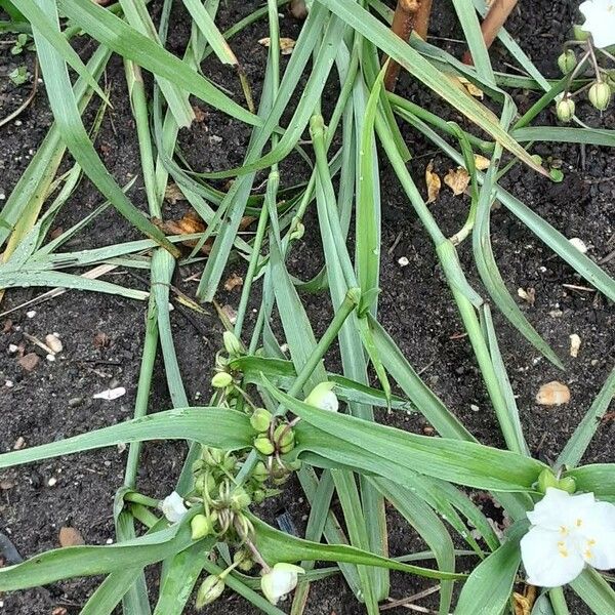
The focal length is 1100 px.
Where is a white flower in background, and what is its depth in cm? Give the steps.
Location: (280, 581)
Endpoints: (264, 596), (299, 566)
Apparent span = sqrt((299 - 264)**2 + (596 - 566)**2) = 46 px
True span ~ 1.6 cm
Distance from the camera = focal length * true span / apparent span = 1100 * 1.6 / 46 = 38.3 cm
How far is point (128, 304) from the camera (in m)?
0.594
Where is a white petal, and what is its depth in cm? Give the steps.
Location: (560, 508)
Endpoints: (528, 518), (593, 498)
Apparent span = sqrt((593 - 528)**2 + (518 - 498)**2) = 68 px
True span ~ 2.5 cm
Distance from the camera = focal length * true span / apparent span = 1100 * 2.5 / 68 = 40.4 cm
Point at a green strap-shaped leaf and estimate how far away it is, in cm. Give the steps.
Location: (328, 552)
Endpoints: (256, 538), (463, 577)
Apparent span = sqrt((463 - 256)**2 + (577 - 538)**2) = 211 px
True span ~ 7.7 cm
Distance from the camera = focal length * true span / apparent span = 1100 * 7.7 / 211 = 40.1 cm
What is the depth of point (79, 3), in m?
0.479
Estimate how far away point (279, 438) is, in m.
0.414
